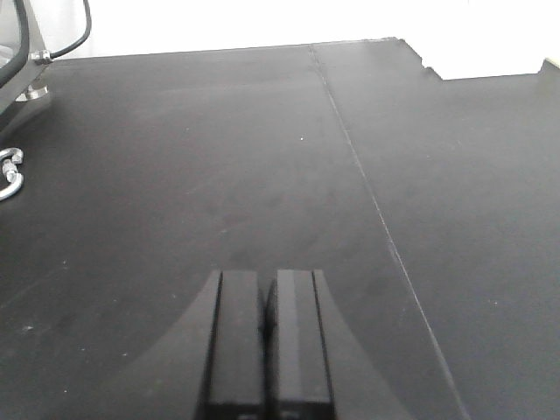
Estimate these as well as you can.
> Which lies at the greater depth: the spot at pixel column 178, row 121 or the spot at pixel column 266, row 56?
spot at pixel column 266, row 56
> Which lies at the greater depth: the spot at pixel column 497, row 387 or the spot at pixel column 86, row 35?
spot at pixel column 86, row 35
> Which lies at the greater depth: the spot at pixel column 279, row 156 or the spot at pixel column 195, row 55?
spot at pixel column 195, row 55
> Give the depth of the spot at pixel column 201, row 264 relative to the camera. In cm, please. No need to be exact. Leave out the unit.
33
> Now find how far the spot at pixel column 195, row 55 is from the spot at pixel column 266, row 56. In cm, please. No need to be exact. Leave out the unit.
12
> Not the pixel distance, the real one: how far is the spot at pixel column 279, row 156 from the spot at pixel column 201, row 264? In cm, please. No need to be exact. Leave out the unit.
17
